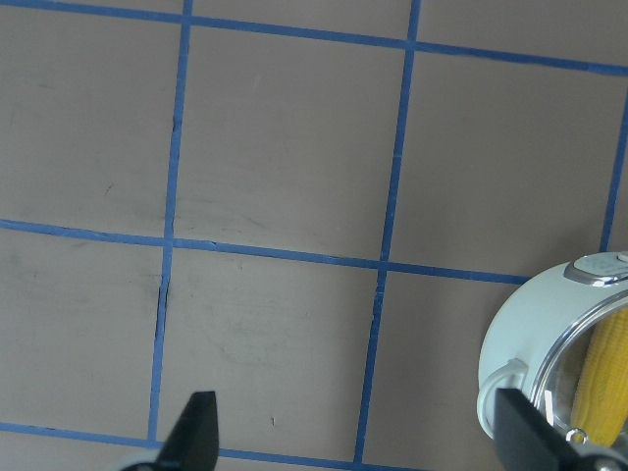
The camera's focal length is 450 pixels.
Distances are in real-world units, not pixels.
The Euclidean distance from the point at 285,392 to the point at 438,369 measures 6.9 in.
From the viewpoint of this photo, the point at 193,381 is 20.3 in away.
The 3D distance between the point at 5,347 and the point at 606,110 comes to 28.2 in.
